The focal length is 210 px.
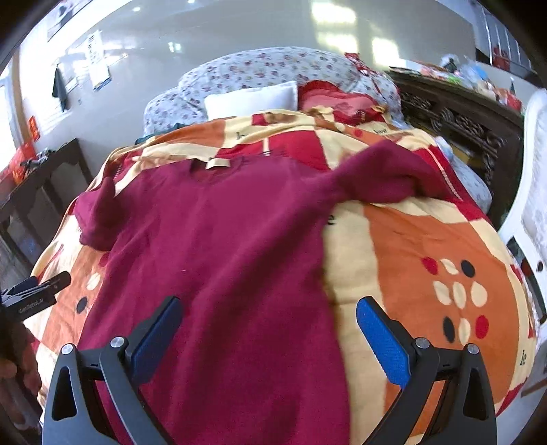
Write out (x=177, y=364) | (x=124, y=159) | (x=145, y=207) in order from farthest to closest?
(x=124, y=159) → (x=145, y=207) → (x=177, y=364)

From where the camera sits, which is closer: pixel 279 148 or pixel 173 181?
pixel 173 181

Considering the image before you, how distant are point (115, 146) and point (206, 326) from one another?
67.07 inches

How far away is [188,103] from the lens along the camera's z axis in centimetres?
83.1

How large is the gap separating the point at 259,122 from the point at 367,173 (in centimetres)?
38.3

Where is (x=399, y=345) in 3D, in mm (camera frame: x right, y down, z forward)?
(51, 43, 63)

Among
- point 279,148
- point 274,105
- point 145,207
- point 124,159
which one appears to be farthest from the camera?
point 274,105

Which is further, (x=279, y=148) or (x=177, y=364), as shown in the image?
(x=279, y=148)

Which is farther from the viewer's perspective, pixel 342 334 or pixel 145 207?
pixel 145 207

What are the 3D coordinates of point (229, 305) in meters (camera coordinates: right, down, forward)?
(-0.041, 0.072, 0.207)

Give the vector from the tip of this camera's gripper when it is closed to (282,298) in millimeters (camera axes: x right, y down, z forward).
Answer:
(12, 28, 79)

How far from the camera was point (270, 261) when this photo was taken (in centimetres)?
23.5

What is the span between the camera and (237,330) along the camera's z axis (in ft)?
0.62

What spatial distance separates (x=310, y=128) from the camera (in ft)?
1.66

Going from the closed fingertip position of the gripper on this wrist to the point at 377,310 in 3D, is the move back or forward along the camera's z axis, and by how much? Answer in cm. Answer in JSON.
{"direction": "back", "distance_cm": 3.9}

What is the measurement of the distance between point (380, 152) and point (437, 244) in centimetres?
17.3

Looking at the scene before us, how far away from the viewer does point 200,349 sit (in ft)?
0.58

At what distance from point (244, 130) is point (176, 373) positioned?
58.1 centimetres

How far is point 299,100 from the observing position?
796mm

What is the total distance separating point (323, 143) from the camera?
0.45 m

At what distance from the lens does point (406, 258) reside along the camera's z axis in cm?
24.2

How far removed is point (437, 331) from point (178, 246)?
346 millimetres

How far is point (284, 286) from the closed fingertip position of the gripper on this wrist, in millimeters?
90

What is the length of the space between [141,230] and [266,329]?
253mm

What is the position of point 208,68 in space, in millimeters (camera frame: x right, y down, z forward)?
(-298, -813, 751)

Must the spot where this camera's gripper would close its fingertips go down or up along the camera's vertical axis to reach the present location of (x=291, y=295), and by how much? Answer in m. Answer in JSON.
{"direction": "down", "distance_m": 0.025}

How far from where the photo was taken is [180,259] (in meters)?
0.26
